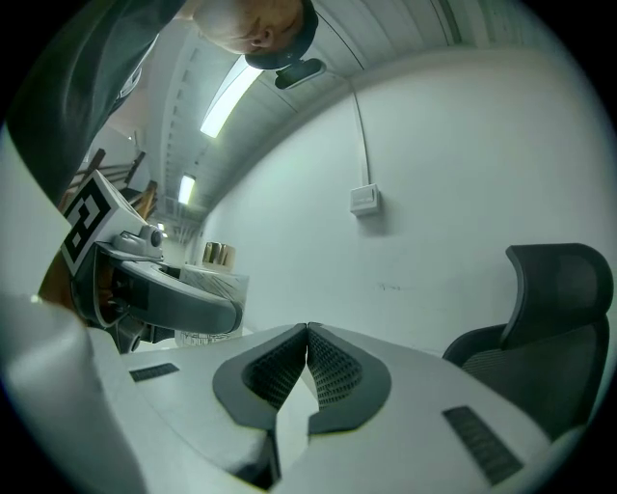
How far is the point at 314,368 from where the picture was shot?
0.088m

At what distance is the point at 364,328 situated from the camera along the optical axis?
1.170ft

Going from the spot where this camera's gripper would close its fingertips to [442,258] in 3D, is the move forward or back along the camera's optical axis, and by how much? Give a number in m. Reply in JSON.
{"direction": "forward", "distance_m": 0.168}

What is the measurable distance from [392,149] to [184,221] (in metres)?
4.204

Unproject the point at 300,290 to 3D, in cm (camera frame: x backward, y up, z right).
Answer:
(-54.8, -18.4, -3.5)

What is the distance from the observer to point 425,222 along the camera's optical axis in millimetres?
320

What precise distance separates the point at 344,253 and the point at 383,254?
0.123 meters

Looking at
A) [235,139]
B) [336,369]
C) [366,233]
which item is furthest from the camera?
[235,139]

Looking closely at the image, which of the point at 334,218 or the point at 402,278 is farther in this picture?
the point at 334,218

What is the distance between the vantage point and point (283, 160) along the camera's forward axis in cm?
89.5

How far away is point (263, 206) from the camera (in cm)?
91.1

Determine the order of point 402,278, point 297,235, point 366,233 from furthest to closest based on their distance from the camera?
point 297,235 > point 366,233 > point 402,278

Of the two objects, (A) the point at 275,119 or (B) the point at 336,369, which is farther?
(A) the point at 275,119

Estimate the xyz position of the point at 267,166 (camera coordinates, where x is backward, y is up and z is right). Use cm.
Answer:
(-106.3, 61.5, -33.5)

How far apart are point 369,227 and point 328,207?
19.0 cm

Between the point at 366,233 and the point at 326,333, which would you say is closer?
the point at 326,333

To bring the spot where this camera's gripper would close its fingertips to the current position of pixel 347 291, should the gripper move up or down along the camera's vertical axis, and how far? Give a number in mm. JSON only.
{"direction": "down", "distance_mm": 94}

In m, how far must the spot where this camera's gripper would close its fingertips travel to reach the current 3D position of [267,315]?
0.640

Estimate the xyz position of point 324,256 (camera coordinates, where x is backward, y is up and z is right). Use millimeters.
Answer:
(-511, -45, 53)

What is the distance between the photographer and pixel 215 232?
1658 millimetres

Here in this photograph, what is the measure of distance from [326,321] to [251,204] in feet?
3.235

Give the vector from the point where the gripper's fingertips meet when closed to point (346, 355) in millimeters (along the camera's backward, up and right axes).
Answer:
(42, -6, 27)

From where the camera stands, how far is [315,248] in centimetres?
54.5

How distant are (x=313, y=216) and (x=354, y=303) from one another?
0.362 meters

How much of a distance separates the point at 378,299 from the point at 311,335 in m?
0.329

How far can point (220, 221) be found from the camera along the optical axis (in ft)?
5.288

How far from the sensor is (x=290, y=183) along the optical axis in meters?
0.766
